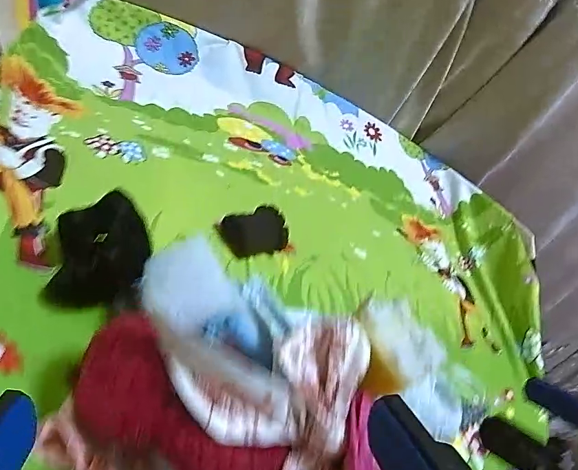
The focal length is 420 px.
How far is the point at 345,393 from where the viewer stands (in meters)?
0.206

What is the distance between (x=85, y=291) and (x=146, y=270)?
4.7 centimetres

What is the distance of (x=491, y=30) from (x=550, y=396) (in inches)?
24.36

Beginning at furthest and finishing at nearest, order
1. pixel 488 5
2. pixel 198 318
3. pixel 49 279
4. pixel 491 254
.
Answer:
pixel 491 254, pixel 488 5, pixel 49 279, pixel 198 318

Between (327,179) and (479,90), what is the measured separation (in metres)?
0.382

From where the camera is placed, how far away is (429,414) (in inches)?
9.75

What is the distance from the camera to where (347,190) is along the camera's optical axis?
0.616 m

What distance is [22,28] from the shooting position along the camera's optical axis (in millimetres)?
363

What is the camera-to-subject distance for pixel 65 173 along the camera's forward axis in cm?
32.5

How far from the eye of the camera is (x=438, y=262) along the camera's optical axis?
24.96 inches

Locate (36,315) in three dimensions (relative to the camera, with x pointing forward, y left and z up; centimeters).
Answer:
(22.4, 15.4, -4.8)

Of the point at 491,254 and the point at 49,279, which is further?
the point at 491,254

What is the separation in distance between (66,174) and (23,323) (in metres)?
0.156

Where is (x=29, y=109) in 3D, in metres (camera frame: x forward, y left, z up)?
(0.352, 0.249, 0.132)

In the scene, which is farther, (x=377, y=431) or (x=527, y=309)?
(x=527, y=309)

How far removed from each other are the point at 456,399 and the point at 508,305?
449 millimetres

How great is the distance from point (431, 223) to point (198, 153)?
0.445 metres

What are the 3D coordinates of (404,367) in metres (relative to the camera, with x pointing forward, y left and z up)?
(0.222, -0.066, -0.070)

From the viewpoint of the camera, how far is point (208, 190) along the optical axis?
1.382ft

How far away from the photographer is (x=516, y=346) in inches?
23.28

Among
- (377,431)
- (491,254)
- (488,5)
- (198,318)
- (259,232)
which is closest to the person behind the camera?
(377,431)

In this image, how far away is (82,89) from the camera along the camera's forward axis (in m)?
0.437

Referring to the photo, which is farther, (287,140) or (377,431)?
(287,140)
